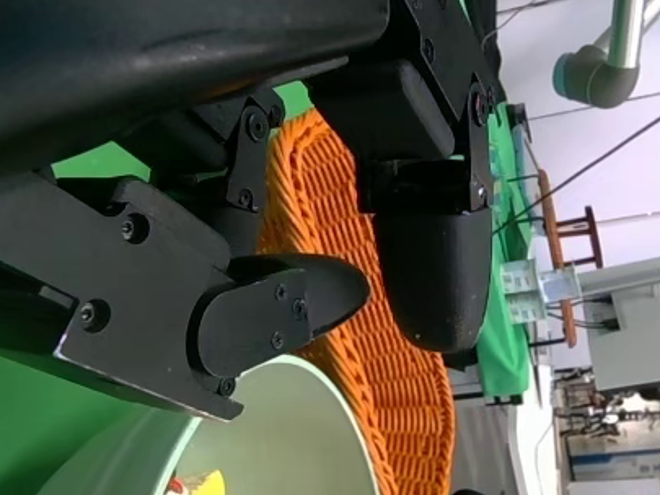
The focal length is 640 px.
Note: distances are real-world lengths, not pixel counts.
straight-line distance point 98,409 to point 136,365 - 21.8 cm
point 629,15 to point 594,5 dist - 47.6 cm
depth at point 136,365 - 9.4 cm
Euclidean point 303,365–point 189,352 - 18.2 cm
